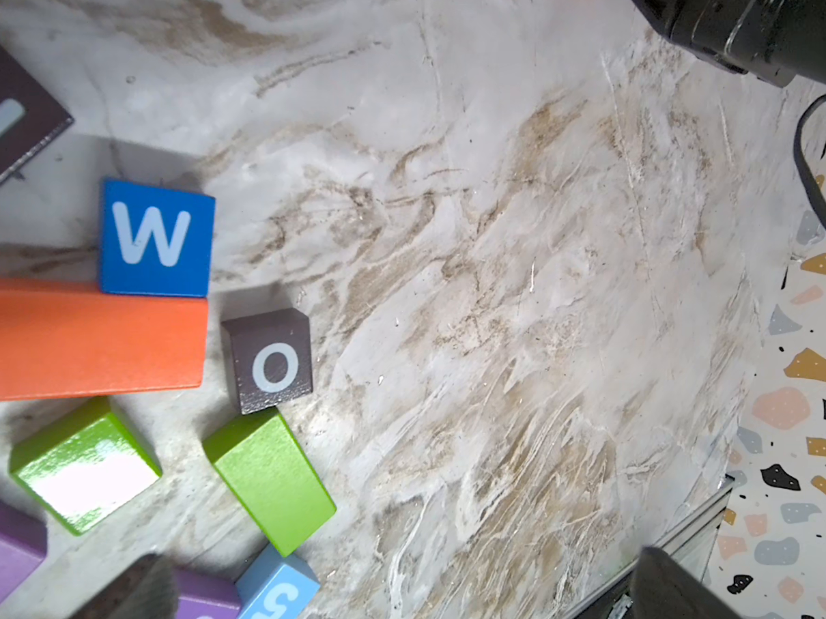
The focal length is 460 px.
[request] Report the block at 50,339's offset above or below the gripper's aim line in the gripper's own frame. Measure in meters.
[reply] Move the gripper 0.026 meters up.
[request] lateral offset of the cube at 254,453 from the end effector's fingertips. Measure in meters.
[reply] Maybe 0.056 meters to the left.
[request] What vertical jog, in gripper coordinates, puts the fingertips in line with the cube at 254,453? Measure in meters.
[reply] You'd move 0.034 meters down.
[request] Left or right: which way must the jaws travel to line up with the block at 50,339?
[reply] Left, as far as I can tell.
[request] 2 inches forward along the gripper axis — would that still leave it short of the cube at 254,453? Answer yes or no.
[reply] Yes.
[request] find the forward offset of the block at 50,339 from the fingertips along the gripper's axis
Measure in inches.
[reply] 1.9 inches.
